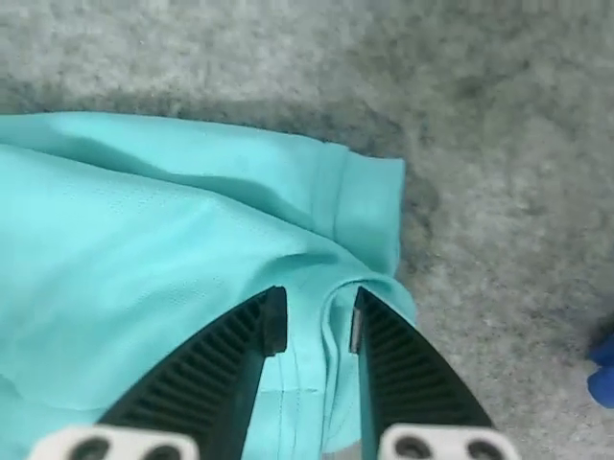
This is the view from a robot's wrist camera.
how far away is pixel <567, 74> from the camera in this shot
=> 0.144 meters
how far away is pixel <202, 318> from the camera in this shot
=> 0.161 meters
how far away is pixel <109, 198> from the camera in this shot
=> 0.138 meters
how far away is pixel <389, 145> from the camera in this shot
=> 0.156 meters
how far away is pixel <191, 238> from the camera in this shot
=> 0.146 meters
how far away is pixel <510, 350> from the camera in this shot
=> 0.194 meters
